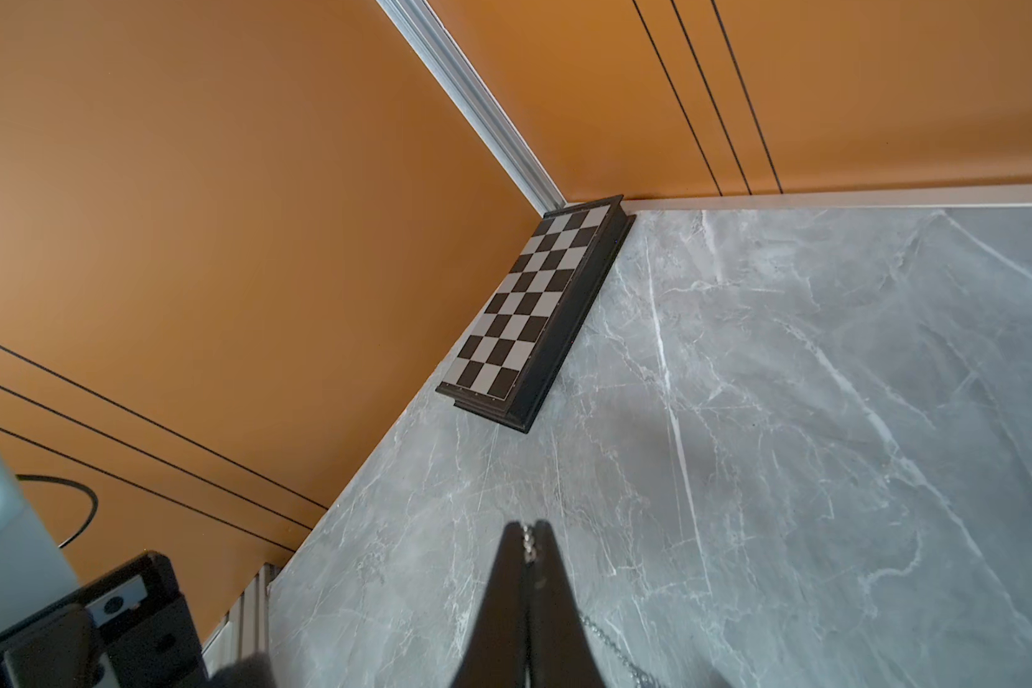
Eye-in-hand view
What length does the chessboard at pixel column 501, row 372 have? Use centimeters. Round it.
31
